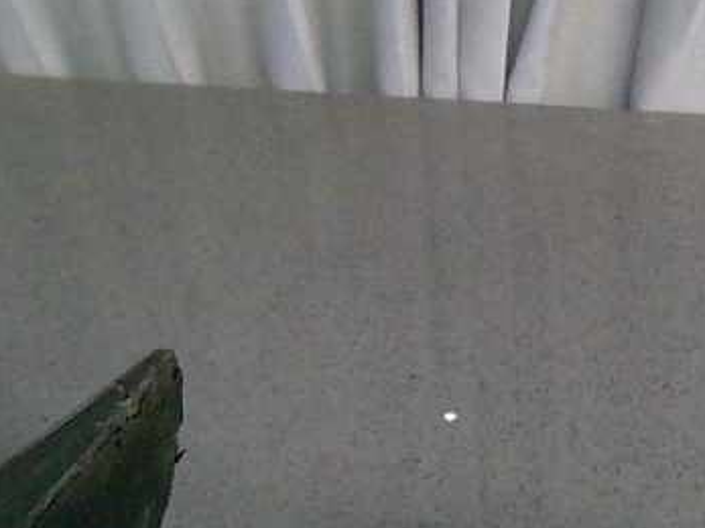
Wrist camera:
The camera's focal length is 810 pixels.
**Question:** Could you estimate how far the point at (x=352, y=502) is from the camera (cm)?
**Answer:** About 36.1 cm.

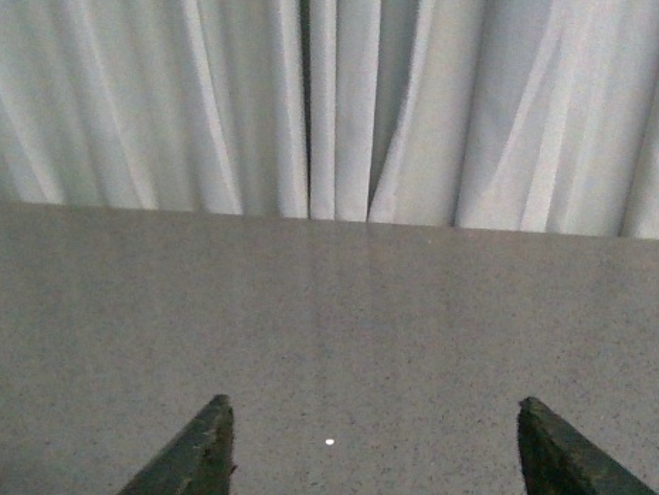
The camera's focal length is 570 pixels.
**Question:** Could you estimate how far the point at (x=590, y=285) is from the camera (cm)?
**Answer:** About 54.0 cm.

